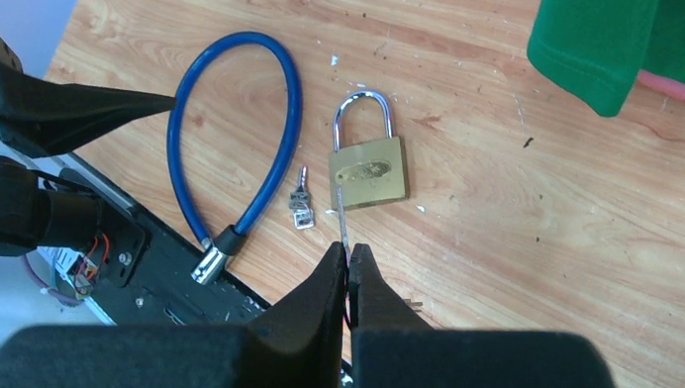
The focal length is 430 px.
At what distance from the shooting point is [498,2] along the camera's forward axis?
0.327 meters

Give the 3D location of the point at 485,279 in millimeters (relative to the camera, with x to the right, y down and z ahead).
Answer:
(103, 61, 298)

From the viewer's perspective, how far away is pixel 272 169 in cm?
39.3

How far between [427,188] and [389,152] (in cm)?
4.1

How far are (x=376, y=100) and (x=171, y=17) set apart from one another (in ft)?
1.034

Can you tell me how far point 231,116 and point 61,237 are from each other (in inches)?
8.85

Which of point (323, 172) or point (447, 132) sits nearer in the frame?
point (447, 132)

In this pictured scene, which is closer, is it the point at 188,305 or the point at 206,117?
the point at 188,305

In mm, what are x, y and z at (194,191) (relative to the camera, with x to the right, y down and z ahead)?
(-155, -3, 458)

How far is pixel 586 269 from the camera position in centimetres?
26.7

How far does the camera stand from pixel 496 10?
32.7 centimetres

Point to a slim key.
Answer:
[342, 219]

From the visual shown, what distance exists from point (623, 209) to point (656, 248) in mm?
31

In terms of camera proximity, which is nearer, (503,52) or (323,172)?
(503,52)

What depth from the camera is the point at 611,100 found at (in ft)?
0.555

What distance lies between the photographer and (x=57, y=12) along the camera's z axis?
26.25 inches

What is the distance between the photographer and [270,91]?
42.9 cm

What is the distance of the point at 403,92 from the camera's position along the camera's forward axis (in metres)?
0.355
